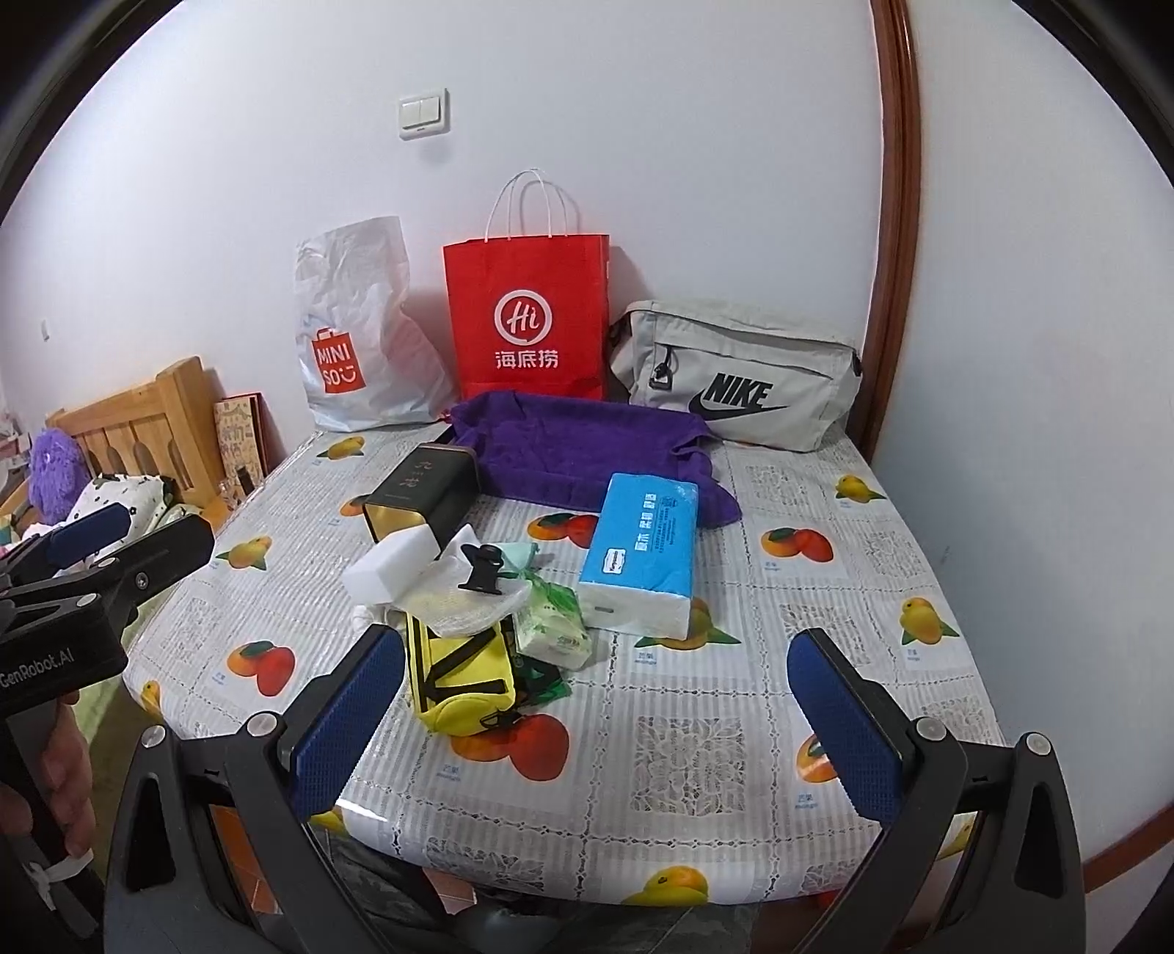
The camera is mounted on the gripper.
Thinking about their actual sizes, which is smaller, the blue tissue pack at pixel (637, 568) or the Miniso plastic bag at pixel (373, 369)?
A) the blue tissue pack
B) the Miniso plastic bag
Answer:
A) the blue tissue pack
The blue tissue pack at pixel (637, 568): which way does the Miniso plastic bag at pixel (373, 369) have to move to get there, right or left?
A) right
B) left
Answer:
A) right
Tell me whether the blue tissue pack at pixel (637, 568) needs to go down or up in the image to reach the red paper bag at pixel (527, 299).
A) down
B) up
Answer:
B) up
